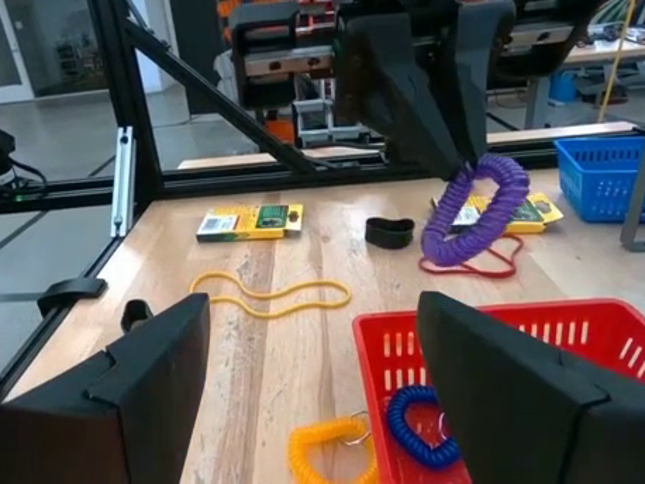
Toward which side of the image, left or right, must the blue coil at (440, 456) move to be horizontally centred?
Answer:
Left
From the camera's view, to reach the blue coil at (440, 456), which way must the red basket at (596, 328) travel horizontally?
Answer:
Left
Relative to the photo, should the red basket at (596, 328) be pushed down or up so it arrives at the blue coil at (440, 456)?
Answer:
Down
